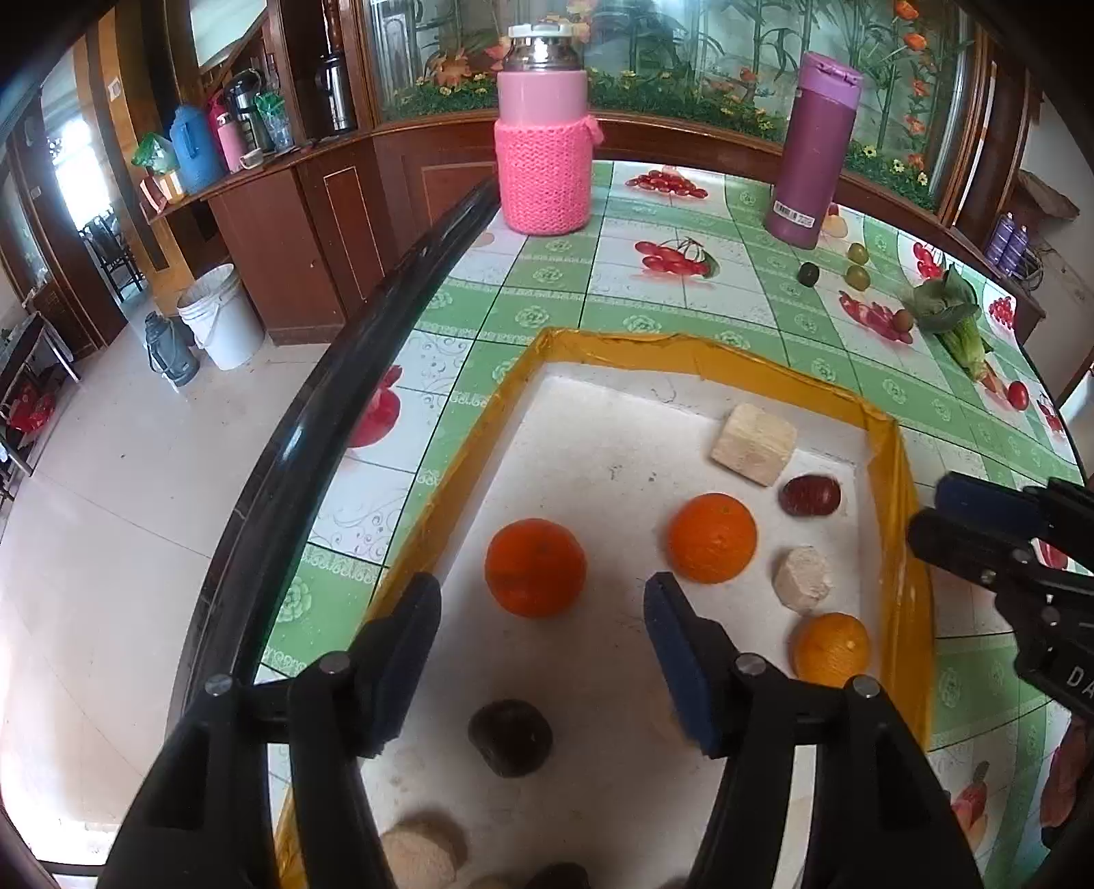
dist the pink knitted jar at x=545, y=165 to the dark fruit at x=511, y=733? Reply in plain English. The distance separating the pink knitted jar at x=545, y=165 and the dark fruit at x=511, y=733 is roughly 34.0 cm.
Quick check: width of the orange at x=533, y=560? Reply in plain English. The width of the orange at x=533, y=560 is 3.4 cm.
Quick one: depth of the purple bottle at x=799, y=171? Reply in plain English. Looking through the camera, the purple bottle at x=799, y=171 is about 26.5 cm away.
For this image, determine the depth of the pink knitted jar. Reply in plain English. The depth of the pink knitted jar is 25.3 cm.
Estimate depth: the orange at x=533, y=560. Reply in plain English. In this image, the depth of the orange at x=533, y=560 is roughly 13.4 cm.
i need the depth for the dark fruit at x=511, y=733
Reply in plain English. The distance from the camera to the dark fruit at x=511, y=733 comes out to 11.1 cm.
